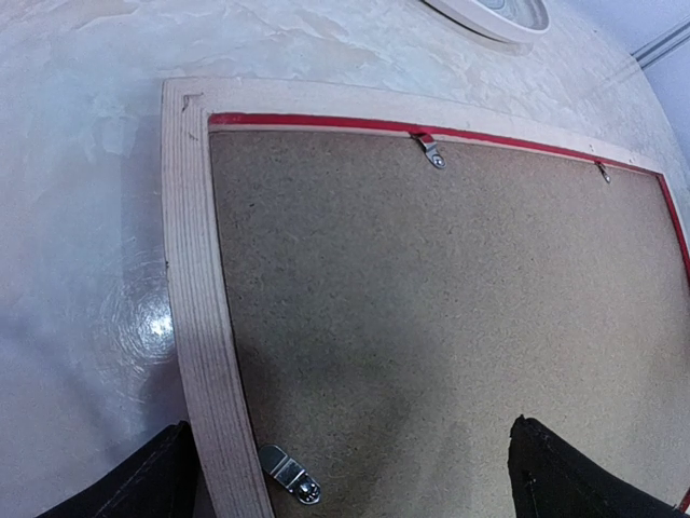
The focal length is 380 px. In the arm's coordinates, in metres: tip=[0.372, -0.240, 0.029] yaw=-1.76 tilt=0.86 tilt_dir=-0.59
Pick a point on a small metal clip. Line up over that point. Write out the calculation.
Small metal clip: at (281, 466)
Where the gripper would land: (333, 442)
Error right in the picture ~ -0.017 m
Error up in the picture ~ -0.007 m
Picture right, in the arm's axes = (cos(yaw), sin(yaw)) = (cos(-1.76), sin(-1.76)) = (-0.188, -0.982)
Picture up, in the arm's axes = (-sin(yaw), cos(yaw)) = (0.982, -0.188)
Move = error right * picture right + error up * picture up = -0.017 * (-0.188, -0.982) + (-0.007) * (0.982, -0.188) = (-0.004, 0.018) m
New position = tip + move = (0.372, -0.240) + (-0.004, 0.018) = (0.368, -0.222) m
Distance to move = sqrt((-0.004)**2 + 0.018**2) = 0.018 m
Lined up already (within 0.02 m)? 0.018 < 0.02, so yes
